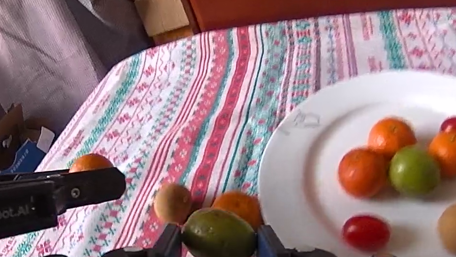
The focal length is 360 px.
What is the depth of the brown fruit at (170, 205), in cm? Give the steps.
Real size ≈ 3.0 cm
Endpoints: (158, 219), (187, 188)
Size in pixels = √((187 − 158)² + (219 − 188)²) = 42 px
Distance = focal length × real size / size in pixels = 360 × 3.0 / 42 = 25.7 cm
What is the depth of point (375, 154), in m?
0.201
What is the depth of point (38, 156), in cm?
56.3
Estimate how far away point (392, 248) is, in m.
0.181
